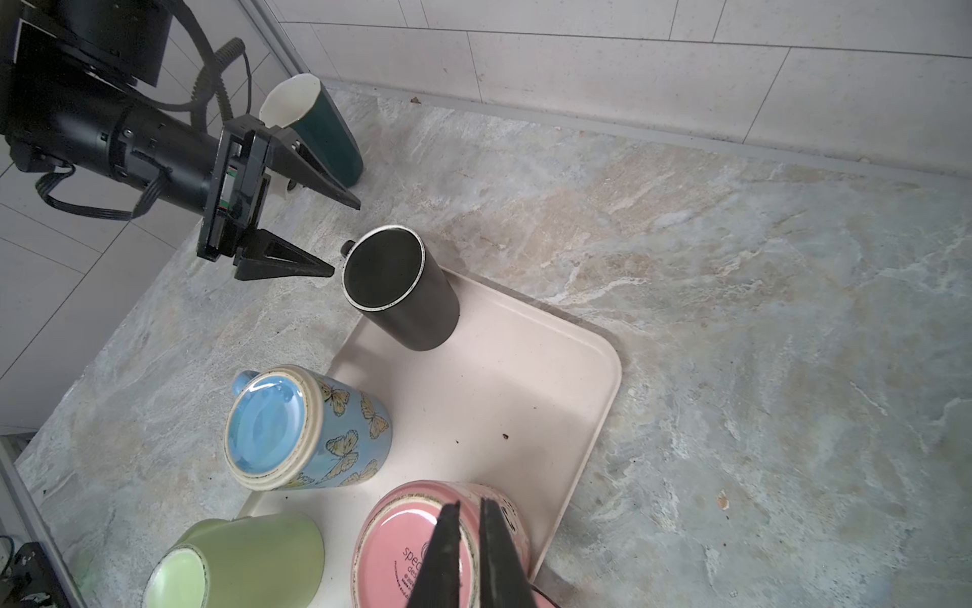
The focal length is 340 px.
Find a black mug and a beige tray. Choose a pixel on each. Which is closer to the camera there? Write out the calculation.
Black mug: at (410, 290), depth: about 27.5 cm
Beige tray: at (521, 378), depth: about 32.2 cm
Depths: 27.5 < 32.2
Answer: black mug
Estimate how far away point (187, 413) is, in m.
0.426
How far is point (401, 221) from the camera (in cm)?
44.0
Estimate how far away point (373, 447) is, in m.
0.304
